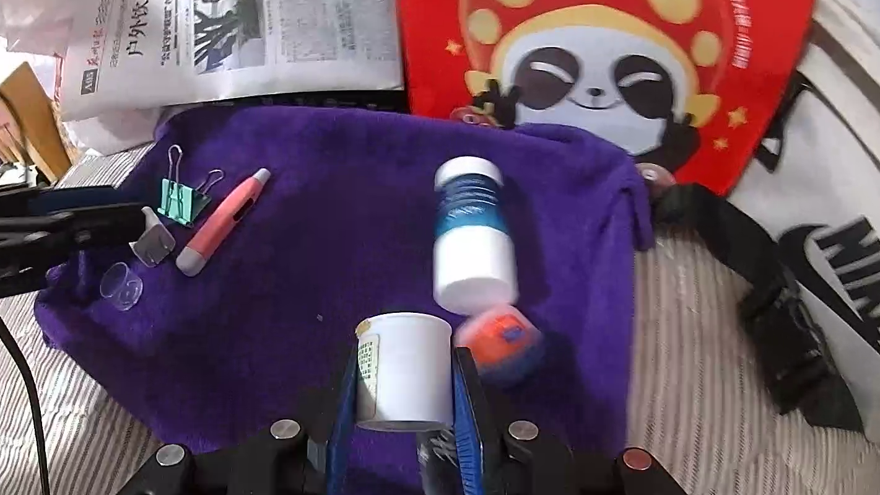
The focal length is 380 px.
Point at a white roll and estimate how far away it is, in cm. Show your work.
Pixel: (404, 349)
Endpoints: (359, 372), (451, 372)
Size in pixels = 451 - 359 = 92 px
Actual size ≈ 2.6 cm
Depth = focal length * actual size / size in pixels = 380 * 2.6 / 92 = 10.7 cm
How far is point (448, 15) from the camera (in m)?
0.176
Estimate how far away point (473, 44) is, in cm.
18.3
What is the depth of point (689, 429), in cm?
13.3
